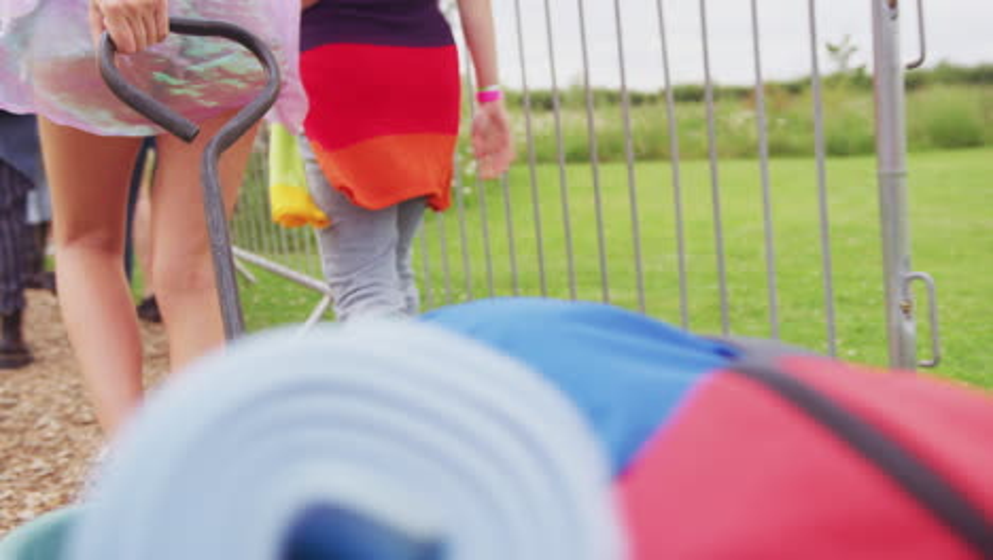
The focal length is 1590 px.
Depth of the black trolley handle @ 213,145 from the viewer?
2.161 metres
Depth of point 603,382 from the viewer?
1.669 metres
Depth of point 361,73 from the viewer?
2.956 metres
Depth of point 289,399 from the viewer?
1.582 metres
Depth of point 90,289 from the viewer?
2.673 metres
